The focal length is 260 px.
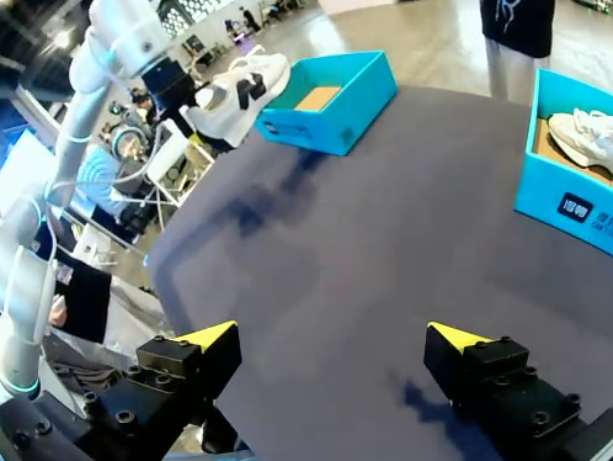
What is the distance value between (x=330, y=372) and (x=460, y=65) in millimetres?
2662

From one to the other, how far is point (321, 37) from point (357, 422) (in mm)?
5091

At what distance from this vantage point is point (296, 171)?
68.1cm

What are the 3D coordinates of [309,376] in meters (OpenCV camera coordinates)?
(0.000, 0.251, 0.397)

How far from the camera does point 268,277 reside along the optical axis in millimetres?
548

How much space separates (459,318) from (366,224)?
249 millimetres

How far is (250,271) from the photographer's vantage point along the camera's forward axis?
1.918 ft

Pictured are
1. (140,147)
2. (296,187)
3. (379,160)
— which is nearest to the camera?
(379,160)

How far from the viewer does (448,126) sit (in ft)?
1.66

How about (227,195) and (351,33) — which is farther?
(351,33)

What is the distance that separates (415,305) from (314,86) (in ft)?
2.81

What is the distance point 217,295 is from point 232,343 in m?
0.54

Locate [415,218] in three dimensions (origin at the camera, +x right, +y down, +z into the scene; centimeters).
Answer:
(19.9, -2.2, 44.5)

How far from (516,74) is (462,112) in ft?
6.60

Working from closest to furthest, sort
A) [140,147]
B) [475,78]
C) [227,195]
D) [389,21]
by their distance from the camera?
1. [227,195]
2. [475,78]
3. [140,147]
4. [389,21]

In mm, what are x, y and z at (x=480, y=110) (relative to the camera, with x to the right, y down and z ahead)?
(419, -301, 481)

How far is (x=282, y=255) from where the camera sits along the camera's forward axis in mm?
561

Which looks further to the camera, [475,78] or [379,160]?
[475,78]

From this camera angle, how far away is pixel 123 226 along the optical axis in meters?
3.03

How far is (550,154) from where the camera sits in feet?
1.09

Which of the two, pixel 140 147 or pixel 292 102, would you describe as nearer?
pixel 292 102

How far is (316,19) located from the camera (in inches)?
186.18

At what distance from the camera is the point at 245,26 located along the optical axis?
5.84 meters
